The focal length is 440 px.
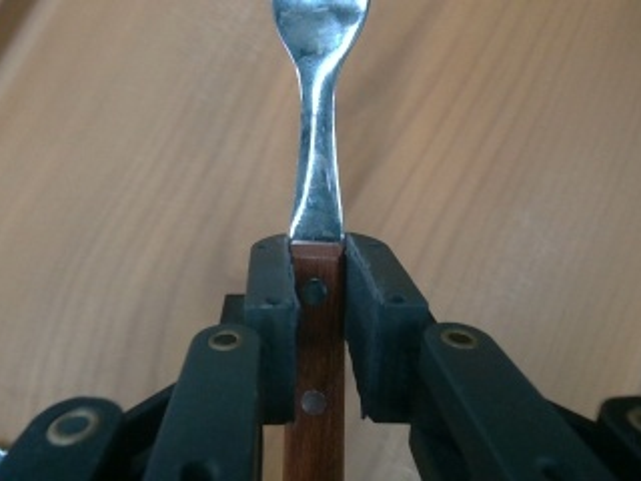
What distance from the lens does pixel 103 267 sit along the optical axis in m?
0.14

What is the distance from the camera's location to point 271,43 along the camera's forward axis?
16.0 centimetres

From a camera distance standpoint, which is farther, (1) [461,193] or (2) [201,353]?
(1) [461,193]

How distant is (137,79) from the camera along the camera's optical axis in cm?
15.3

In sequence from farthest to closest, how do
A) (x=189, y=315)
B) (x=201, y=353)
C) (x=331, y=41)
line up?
(x=189, y=315) > (x=331, y=41) > (x=201, y=353)

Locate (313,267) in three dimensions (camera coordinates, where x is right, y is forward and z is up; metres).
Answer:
(-0.002, 0.095, -0.006)

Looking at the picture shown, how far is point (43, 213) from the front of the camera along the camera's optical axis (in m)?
0.14

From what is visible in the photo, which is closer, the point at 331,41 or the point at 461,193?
the point at 331,41

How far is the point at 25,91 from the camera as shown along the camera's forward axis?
148mm

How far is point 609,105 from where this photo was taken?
0.548 ft

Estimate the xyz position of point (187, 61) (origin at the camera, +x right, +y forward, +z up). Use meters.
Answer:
(-0.049, 0.156, 0.066)

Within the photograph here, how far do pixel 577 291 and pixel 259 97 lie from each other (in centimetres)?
13.1

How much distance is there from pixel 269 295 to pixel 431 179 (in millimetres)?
100

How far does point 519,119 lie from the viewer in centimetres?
16.3

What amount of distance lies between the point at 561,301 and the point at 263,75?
13.2cm

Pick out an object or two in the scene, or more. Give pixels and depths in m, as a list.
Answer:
- brown wooden handle (317, 351): 0.093 m

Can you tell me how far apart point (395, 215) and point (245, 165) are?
55mm

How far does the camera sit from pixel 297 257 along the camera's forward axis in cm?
9.5
